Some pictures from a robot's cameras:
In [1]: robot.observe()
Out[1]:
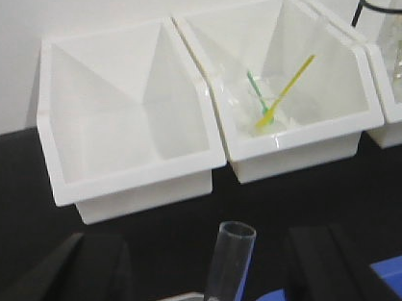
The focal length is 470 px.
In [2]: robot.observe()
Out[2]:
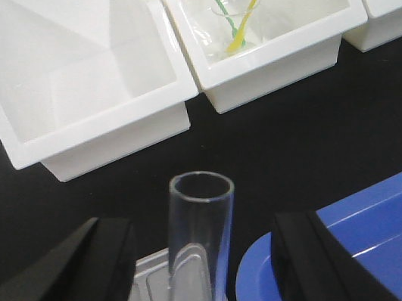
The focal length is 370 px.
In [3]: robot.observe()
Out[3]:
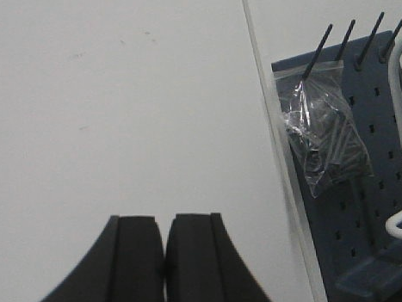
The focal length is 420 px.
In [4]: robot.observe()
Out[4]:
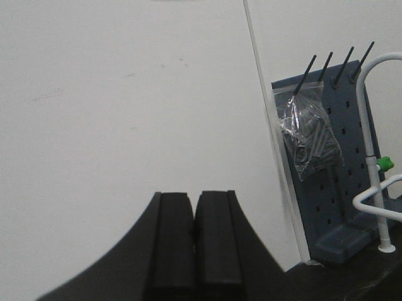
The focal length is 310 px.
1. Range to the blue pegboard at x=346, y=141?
Approx. 104.3 cm
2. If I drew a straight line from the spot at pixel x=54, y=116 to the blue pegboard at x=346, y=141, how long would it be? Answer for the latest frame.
Approx. 88.9 cm
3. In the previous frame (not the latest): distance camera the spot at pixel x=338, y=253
Approx. 99.9 cm
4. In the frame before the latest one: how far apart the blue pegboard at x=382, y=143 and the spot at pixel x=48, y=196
Approx. 80.6 cm
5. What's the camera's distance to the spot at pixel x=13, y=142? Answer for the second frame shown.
Approx. 29.1 cm
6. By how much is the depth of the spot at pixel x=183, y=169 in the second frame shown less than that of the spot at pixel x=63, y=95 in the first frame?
19.3 cm
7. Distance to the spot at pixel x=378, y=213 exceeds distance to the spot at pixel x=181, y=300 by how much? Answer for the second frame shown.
Approx. 11.0 cm
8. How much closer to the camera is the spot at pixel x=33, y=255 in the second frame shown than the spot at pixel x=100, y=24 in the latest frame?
37.9 cm
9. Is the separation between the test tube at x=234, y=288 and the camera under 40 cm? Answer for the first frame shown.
Yep
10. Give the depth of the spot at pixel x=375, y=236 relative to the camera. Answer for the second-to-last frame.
Approx. 107.1 cm
